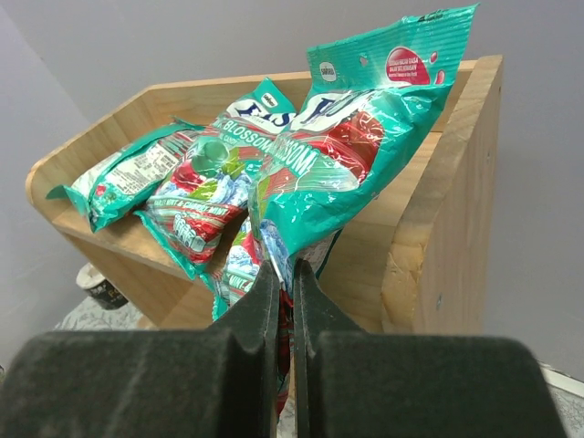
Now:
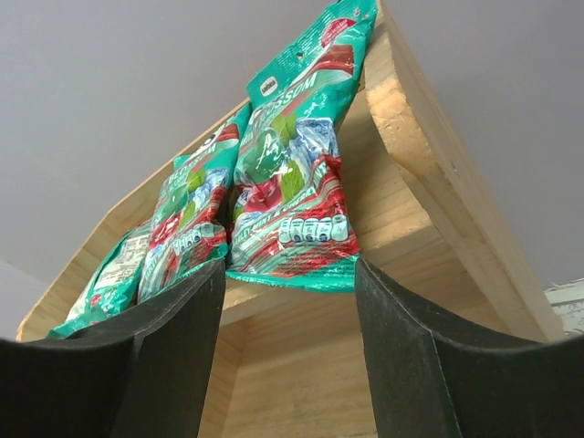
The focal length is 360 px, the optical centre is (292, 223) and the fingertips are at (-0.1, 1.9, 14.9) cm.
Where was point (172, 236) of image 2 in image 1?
[185, 194]
